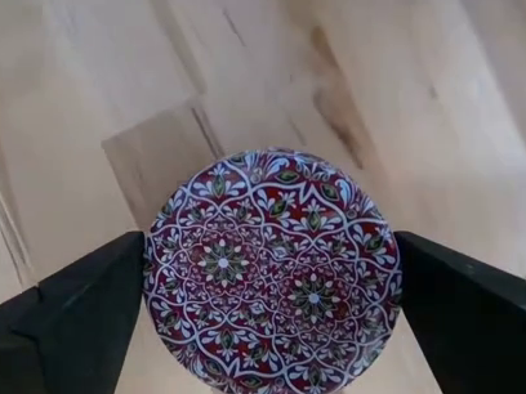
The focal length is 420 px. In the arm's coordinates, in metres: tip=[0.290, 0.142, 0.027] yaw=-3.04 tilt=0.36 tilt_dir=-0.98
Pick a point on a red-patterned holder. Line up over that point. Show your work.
Red-patterned holder: pixel (270, 264)
Where the gripper would land: (276, 249)
Gap right in the picture ~ 0.000 m
Gap up in the picture ~ 0.000 m
Picture right, in the arm's axes = (cos(yaw), sin(yaw)) = (cos(-3.04), sin(-3.04)) = (-0.995, -0.101)
Picture up, in the arm's axes = (-sin(yaw), cos(yaw)) = (0.101, -0.995)
Move = gap right * picture right + gap up * picture up = 0.000 * (-0.995, -0.101) + 0.000 * (0.101, -0.995) = (0.000, 0.000) m
Goal = tip + move = (0.290, 0.142) + (0.000, 0.000) = (0.290, 0.142) m
Length of the move = sqrt(0.000**2 + 0.000**2) = 0.000 m
Lined up to begin with (within 0.02 m)? 0.000 < 0.02, so yes
